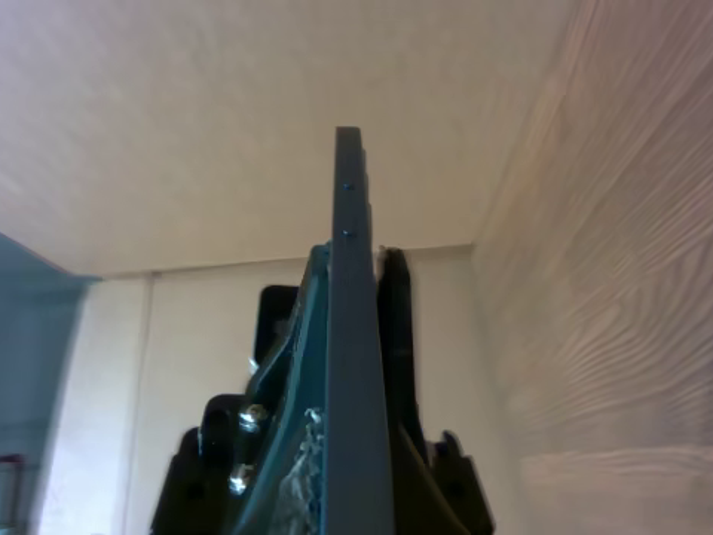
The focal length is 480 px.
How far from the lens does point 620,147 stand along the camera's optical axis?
388 mm

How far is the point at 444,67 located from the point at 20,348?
7.521 ft

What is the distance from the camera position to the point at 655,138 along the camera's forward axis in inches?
13.49

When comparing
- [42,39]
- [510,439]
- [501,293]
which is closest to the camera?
[42,39]

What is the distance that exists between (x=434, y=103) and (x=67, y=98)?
0.39 meters

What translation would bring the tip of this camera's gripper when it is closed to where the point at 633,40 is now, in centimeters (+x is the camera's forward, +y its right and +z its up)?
(25.4, 20.4, 20.3)

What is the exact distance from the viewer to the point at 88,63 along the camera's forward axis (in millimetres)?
458

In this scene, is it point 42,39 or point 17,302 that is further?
point 17,302

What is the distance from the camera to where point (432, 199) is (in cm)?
73.5

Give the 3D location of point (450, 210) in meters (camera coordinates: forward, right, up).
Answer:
(0.769, 0.152, 0.091)

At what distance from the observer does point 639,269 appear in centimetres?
38.4

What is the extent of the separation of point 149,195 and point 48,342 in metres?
1.85

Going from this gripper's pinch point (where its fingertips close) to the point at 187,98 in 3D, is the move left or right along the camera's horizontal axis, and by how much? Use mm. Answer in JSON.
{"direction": "left", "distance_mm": 179}

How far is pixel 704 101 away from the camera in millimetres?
290

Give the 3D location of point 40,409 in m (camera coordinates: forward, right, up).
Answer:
(2.036, -1.312, -0.591)

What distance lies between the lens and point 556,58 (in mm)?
473

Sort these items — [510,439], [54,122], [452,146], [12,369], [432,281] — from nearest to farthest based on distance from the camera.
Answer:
[54,122] → [452,146] → [510,439] → [432,281] → [12,369]

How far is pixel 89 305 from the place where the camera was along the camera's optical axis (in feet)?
2.82

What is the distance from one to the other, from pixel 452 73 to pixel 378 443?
500 millimetres

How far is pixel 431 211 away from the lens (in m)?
0.76

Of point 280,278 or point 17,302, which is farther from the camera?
point 17,302

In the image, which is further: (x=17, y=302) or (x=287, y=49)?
(x=17, y=302)

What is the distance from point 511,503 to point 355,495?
89.1cm

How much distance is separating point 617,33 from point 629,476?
0.40 metres

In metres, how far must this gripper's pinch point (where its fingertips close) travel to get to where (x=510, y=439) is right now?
0.83

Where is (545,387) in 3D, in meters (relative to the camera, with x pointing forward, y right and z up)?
(0.629, 0.251, -0.158)

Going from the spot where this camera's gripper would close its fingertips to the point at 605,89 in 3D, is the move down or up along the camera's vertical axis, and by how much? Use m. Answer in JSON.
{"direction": "up", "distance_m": 0.184}
